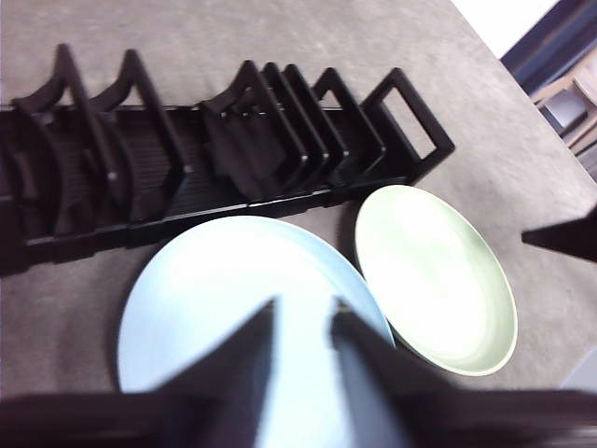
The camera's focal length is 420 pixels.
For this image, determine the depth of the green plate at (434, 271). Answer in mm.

It's roughly 445 millimeters from the lens.

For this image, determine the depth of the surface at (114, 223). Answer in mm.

It's roughly 277 millimeters from the lens.

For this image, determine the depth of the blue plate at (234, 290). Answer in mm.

It's roughly 319 millimeters from the lens.

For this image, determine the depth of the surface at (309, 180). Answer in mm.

It's roughly 357 millimeters from the lens.

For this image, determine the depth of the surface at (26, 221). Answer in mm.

It's roughly 256 millimeters from the lens.

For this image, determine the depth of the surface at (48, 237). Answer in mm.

It's roughly 255 millimeters from the lens.

